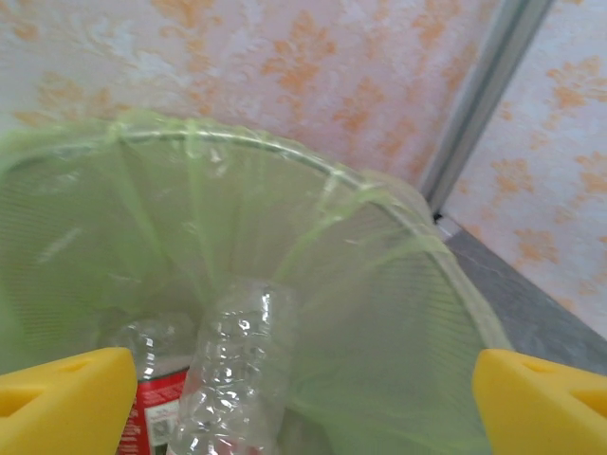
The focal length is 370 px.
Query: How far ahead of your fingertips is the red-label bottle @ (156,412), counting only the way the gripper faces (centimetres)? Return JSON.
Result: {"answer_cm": 9.4}
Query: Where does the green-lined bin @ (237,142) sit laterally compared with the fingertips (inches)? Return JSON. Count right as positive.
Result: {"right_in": -1.3}
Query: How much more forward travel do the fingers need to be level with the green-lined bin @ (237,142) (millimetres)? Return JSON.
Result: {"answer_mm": 120}
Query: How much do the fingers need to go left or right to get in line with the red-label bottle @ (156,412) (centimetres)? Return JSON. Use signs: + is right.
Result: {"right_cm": -9.5}
